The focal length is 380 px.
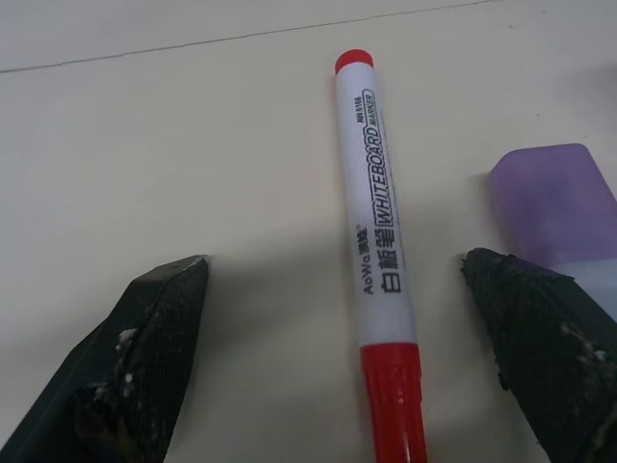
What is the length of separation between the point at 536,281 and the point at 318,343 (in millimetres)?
54

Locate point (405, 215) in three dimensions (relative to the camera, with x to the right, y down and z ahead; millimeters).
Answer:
(31, -6, 119)

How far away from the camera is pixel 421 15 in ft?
0.549

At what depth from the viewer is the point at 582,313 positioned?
0.063m

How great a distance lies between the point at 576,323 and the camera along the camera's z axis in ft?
0.202

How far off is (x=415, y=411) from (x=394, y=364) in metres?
0.011

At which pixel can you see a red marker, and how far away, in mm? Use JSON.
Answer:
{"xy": [378, 253], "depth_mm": 97}

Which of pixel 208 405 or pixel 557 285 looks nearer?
pixel 557 285

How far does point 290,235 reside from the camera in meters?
0.116

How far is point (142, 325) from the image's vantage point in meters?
0.065

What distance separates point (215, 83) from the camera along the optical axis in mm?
148

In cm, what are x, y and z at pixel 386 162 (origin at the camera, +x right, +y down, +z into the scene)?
(2.3, -2.1, 11.1)

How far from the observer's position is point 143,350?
63mm

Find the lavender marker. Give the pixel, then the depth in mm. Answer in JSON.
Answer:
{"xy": [554, 198], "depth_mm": 100}

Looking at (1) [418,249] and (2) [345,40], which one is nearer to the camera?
(1) [418,249]

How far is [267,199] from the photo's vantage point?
121mm

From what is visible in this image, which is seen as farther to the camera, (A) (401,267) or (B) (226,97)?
(B) (226,97)

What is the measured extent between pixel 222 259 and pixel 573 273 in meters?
0.091
